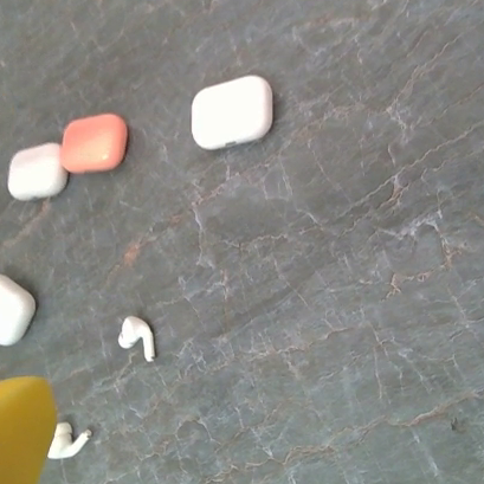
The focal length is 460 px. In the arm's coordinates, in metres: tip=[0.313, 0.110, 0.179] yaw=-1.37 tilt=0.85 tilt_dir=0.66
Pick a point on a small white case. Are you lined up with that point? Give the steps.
Small white case: pixel (2, 307)
Spot straight below the gripper: (427, 374)
Gap right in the image ≈ -0.312 m
Gap up in the image ≈ 0.045 m
Image right, in the arm's axes = (cos(yaw), sin(yaw)) = (cos(-1.37), sin(-1.37)) = (0.199, -0.980)
Image up, in the arm's axes = (-sin(yaw), cos(yaw)) = (0.980, 0.199)
Move = gap right * image right + gap up * image up = -0.312 * (0.199, -0.980) + 0.045 * (0.980, 0.199) = (-0.018, 0.315) m
Target = tip + move = (0.313, 0.110) + (-0.018, 0.315) = (0.295, 0.425) m
Length of the move = sqrt((-0.018)^2 + 0.315^2) = 0.316 m
Lined up (within 0.02 m)? 0.316 >= 0.02, so no
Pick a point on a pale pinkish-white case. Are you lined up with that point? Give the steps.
Pale pinkish-white case: pixel (38, 170)
Spot straight below the gripper: (427, 374)
Gap right in the image ≈ -0.293 m
Gap up in the image ≈ 0.155 m
Image right, in the arm's axes = (cos(yaw), sin(yaw)) = (cos(-1.37), sin(-1.37)) = (0.199, -0.980)
Image up, in the arm's axes = (-sin(yaw), cos(yaw)) = (0.980, 0.199)
Move = gap right * image right + gap up * image up = -0.293 * (0.199, -0.980) + 0.155 * (0.980, 0.199) = (0.094, 0.318) m
Target = tip + move = (0.313, 0.110) + (0.094, 0.318) = (0.407, 0.428) m
Length of the move = sqrt(0.094^2 + 0.318^2) = 0.332 m
Lined up (within 0.02 m)? 0.332 >= 0.02, so no
